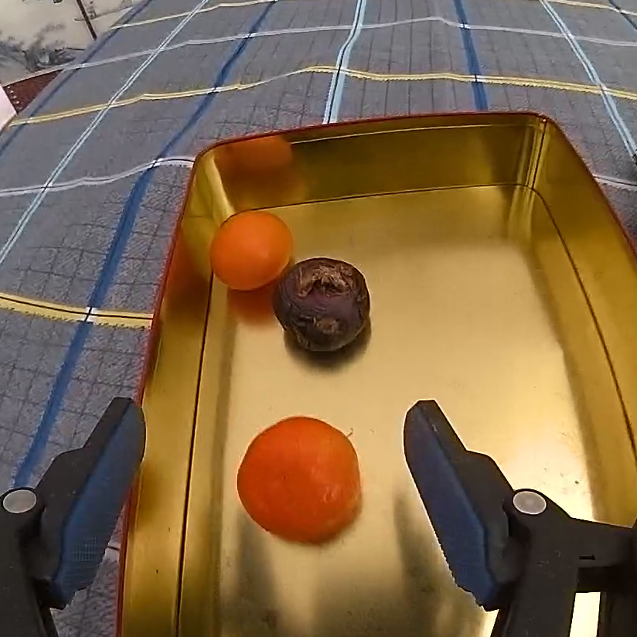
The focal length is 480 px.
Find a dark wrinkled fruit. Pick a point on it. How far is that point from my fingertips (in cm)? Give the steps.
Where the fingertips would meet: at (270, 403), depth ~ 13.1 cm
Dark wrinkled fruit: at (318, 296), depth ~ 18.4 cm
Forward = object depth - fingertip depth = 18.4 - 13.1 = 5.3 cm
Right of the fingertips ~ 1.9 cm
Down from the fingertips ~ -2.8 cm
Distance = sqrt(forward**2 + right**2 + down**2) = sqrt(5.3**2 + 1.9**2 + (-2.8)**2) = 6.3 cm
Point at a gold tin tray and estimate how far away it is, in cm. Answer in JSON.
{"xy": [516, 306], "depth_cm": 18.9}
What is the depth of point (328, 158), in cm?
22.5
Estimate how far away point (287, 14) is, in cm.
44.2
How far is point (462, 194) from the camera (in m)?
0.233
